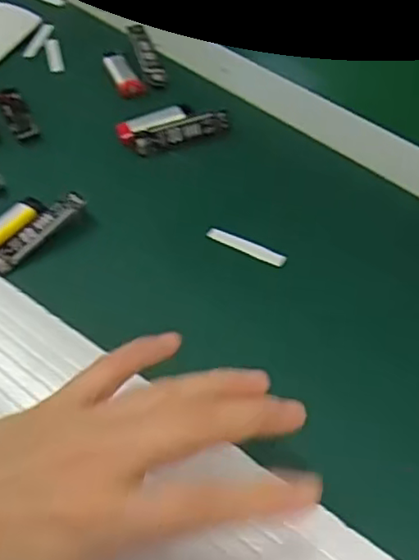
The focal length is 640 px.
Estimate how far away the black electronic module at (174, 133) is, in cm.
44.3
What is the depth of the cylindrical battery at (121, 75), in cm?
49.5
